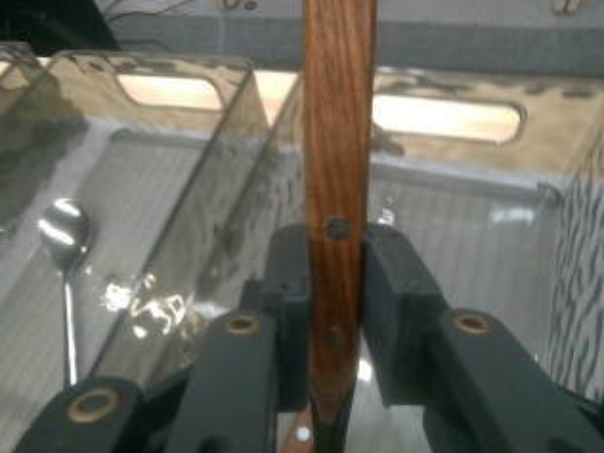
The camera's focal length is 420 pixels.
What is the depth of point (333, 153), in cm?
8.2
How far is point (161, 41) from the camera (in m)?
1.610
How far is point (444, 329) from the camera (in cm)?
6.5
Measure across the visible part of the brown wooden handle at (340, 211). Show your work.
Real span: about 1.2 cm
Endpoints: (306, 211), (366, 211)
Apparent span = 366 - 306 = 60 px
